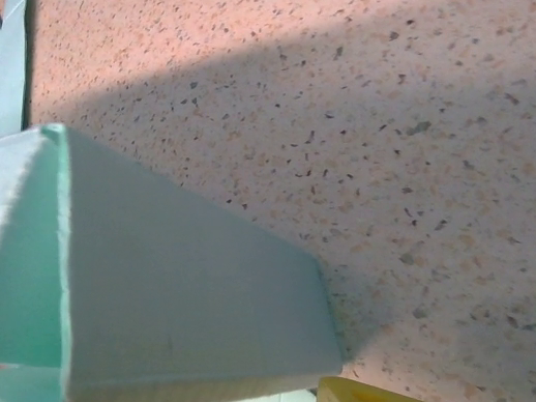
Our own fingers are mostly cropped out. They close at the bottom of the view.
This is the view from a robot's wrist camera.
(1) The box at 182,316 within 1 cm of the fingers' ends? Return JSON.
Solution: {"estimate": false}
